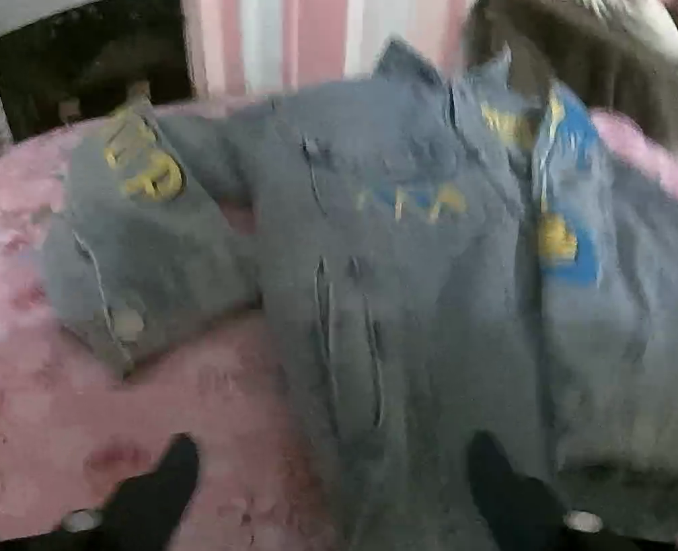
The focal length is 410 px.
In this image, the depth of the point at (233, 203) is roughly 304 mm.
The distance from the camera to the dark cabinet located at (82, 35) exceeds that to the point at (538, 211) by 182 mm.
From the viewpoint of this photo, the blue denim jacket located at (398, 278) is 232 mm away.
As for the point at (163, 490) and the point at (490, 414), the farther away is the point at (490, 414).
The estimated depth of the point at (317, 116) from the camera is 395 mm.
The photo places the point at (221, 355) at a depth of 209 mm.
